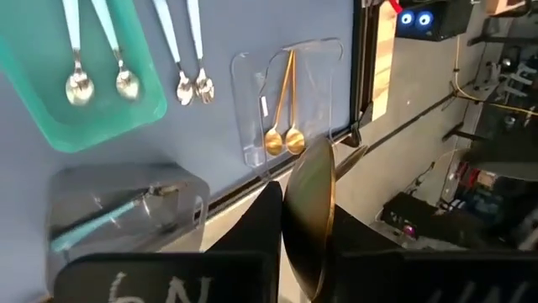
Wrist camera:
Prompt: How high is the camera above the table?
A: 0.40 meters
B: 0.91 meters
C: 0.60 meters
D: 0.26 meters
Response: A

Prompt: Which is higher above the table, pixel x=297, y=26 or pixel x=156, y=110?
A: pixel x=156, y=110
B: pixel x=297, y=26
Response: A

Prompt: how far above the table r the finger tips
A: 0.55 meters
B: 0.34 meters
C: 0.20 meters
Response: B

